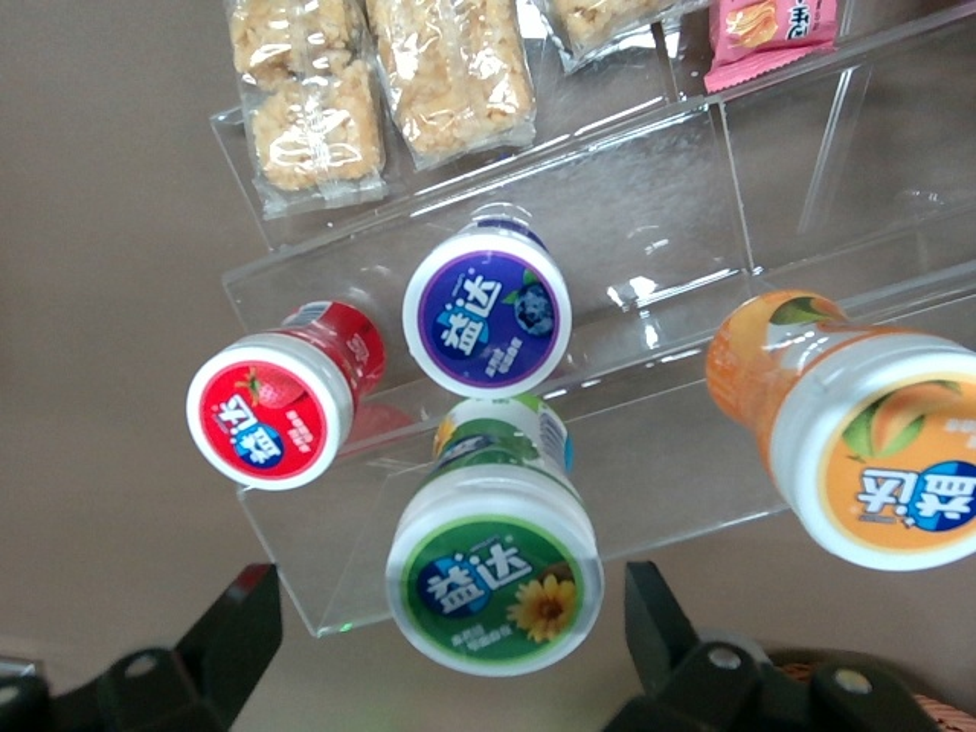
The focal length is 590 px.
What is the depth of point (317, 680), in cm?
45.8
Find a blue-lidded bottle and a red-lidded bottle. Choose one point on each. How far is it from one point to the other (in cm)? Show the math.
Blue-lidded bottle: at (488, 324), depth ≈ 18.9 cm
Red-lidded bottle: at (264, 415), depth ≈ 20.3 cm
Difference across the image ≈ 8.4 cm
Depth difference = 20.3 − 18.9 = 1.4 cm
Distance = √(difference across the image² + depth difference²) = √(8.4² + 1.4²) = 8.5 cm
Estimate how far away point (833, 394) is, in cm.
13.1
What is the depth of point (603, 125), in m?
0.323
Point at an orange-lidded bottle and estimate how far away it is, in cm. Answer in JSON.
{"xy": [885, 458], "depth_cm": 13.0}
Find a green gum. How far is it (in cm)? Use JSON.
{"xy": [491, 572], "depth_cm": 14.4}
